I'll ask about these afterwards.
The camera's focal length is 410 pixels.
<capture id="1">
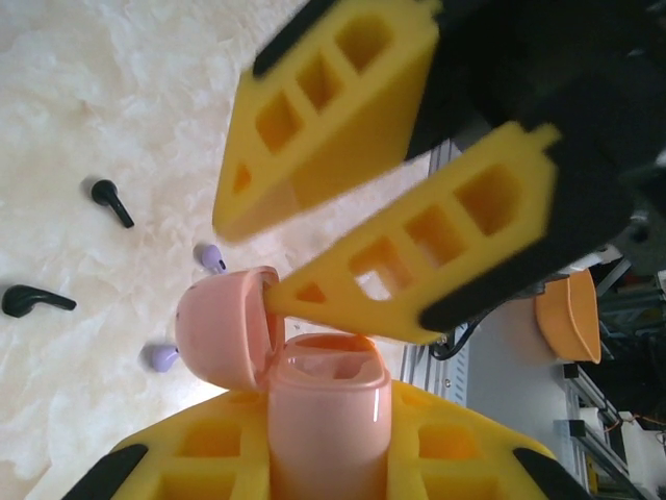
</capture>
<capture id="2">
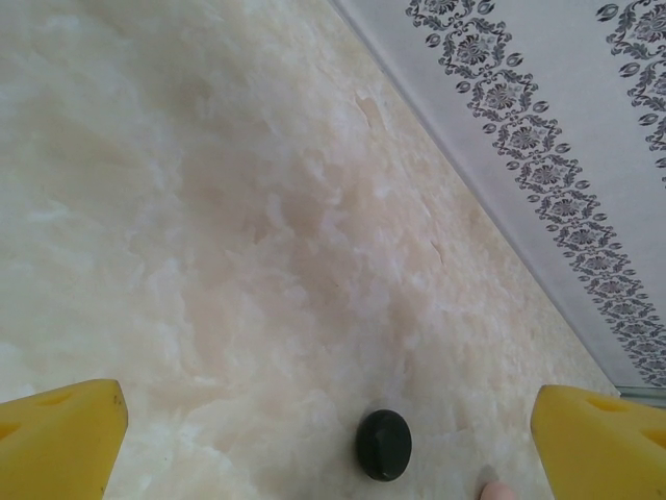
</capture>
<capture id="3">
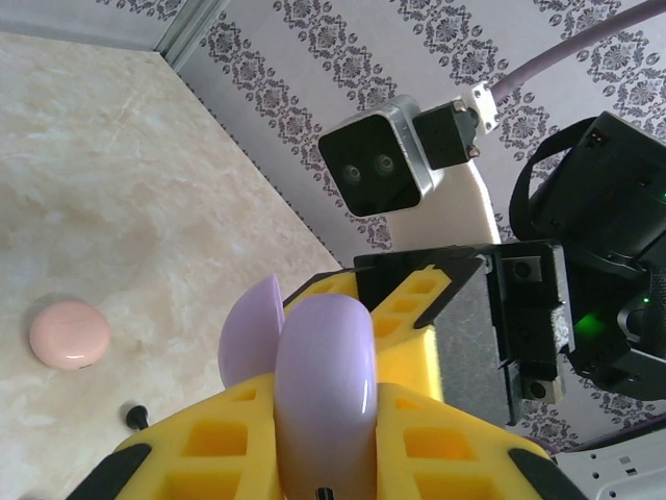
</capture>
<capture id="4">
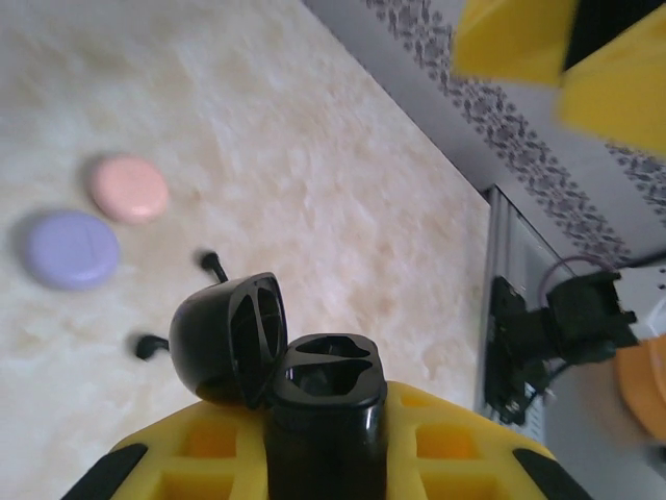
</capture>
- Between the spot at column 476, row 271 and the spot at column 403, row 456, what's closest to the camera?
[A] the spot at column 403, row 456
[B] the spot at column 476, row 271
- [A]
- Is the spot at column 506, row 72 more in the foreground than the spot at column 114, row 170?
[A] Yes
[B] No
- [A]
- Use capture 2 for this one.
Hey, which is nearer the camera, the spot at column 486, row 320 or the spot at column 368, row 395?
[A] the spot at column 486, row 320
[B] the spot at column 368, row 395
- [B]
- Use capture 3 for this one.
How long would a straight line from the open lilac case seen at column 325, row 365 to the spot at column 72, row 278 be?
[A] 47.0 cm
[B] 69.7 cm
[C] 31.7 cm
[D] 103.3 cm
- [C]
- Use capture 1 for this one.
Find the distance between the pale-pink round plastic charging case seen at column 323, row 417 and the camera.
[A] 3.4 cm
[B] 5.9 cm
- [B]
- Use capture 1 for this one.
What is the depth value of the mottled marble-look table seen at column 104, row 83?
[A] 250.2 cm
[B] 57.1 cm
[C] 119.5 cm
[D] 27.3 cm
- [D]
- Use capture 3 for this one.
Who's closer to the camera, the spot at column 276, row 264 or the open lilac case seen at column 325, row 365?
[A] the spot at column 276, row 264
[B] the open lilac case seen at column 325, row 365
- [B]
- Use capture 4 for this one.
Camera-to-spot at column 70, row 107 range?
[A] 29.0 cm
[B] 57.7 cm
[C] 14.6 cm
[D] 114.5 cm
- [A]
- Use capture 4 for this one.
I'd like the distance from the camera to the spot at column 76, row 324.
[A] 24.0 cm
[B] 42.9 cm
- [A]
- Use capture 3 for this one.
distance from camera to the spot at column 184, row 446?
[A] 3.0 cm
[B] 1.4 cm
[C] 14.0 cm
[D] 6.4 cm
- [D]
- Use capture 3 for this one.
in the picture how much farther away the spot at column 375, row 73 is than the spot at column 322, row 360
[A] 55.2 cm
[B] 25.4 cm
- [A]
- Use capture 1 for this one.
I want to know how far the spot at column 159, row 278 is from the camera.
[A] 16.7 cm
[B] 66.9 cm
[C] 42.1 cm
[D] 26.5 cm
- [D]
